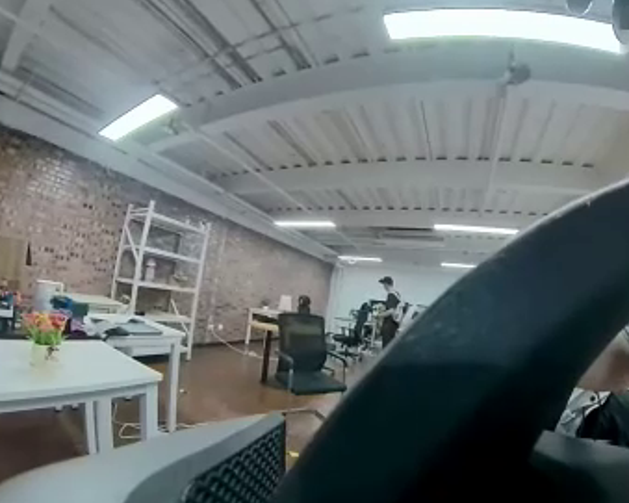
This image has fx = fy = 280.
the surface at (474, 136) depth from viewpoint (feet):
8.2
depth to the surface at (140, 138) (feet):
10.8
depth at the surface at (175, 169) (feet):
12.8
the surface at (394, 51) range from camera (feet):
5.9
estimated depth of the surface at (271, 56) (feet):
6.9
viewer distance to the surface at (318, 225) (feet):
15.8
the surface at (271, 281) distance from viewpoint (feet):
19.7
